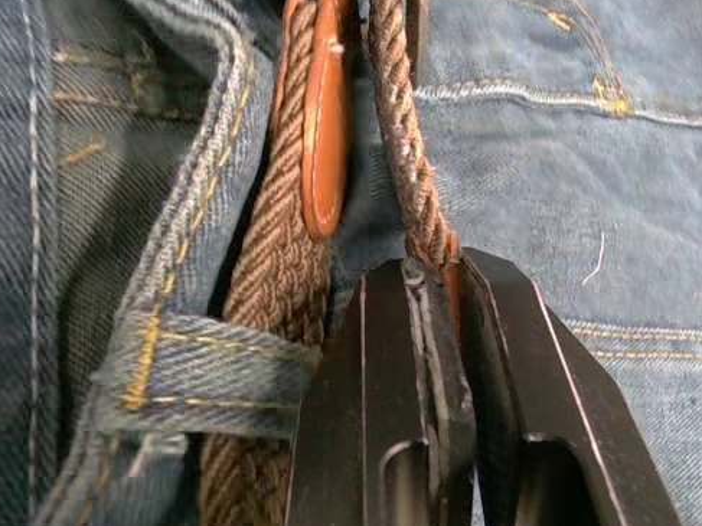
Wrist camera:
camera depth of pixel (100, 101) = 4.2 inches
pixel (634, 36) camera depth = 7.3 inches
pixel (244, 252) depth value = 3.3 inches
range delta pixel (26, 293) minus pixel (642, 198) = -2.6 inches
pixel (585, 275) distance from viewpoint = 5.2 inches
